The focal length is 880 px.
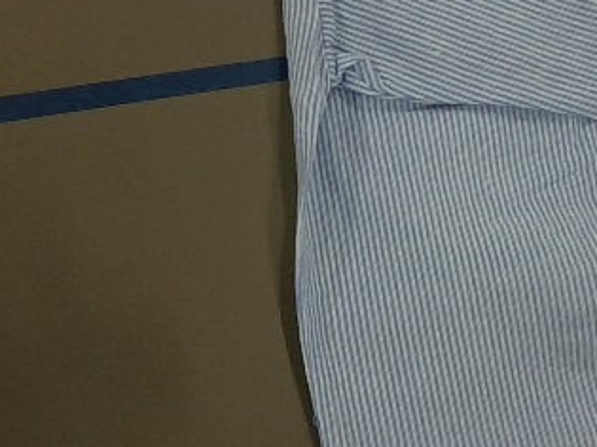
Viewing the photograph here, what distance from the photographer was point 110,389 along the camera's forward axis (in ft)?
1.02

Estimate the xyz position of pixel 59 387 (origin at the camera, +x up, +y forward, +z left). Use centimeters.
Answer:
(-5.5, 31.2, 8.0)

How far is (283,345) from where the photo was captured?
0.32 metres

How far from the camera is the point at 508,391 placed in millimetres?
314

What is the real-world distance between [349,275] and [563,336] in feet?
0.27

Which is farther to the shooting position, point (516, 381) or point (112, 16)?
point (112, 16)

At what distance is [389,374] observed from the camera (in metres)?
0.32

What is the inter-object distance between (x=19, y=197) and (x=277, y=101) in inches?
3.87

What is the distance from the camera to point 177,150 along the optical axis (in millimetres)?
331

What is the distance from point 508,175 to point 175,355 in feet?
0.46

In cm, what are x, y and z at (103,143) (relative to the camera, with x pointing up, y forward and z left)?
(3.0, 33.0, 7.1)

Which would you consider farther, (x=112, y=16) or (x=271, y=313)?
(x=112, y=16)

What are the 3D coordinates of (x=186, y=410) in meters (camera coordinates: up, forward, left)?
(-0.063, 0.312, 0.038)

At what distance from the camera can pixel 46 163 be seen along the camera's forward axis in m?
0.33

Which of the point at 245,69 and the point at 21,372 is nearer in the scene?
the point at 21,372

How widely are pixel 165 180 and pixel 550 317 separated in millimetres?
149

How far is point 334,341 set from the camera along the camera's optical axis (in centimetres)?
31.8

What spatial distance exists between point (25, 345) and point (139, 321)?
0.04 m

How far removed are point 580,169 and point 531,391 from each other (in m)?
0.09

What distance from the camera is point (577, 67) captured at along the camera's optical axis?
0.34 m

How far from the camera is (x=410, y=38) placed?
1.117ft
